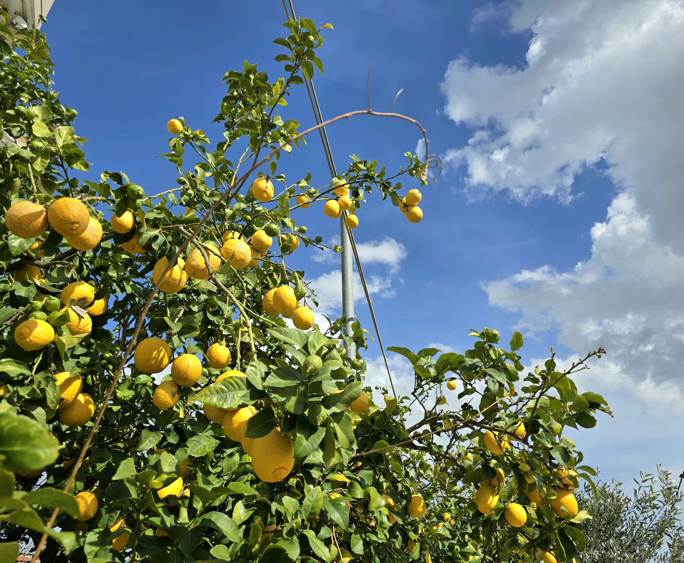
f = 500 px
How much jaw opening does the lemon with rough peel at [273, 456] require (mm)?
About 64 mm
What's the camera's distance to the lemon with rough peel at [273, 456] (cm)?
About 73.5 cm
